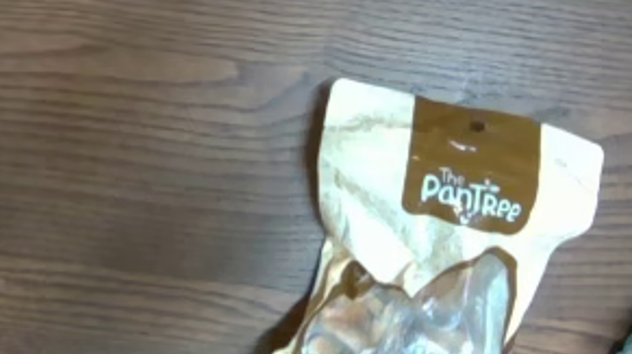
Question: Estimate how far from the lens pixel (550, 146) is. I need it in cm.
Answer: ~37.8 cm

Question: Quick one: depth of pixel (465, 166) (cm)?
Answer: ~36.2 cm

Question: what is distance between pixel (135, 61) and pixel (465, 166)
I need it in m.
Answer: ~0.186 m

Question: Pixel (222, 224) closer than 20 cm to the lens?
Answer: no

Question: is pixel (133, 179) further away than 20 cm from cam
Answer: yes

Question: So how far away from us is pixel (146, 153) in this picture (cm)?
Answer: ~38.7 cm

